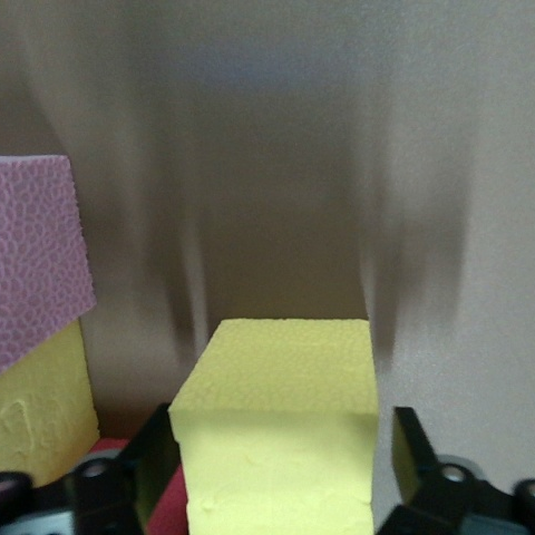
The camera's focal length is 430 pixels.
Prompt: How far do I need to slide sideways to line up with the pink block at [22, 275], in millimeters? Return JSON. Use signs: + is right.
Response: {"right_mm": -81}

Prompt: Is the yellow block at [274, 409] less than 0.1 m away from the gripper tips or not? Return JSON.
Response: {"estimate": true}

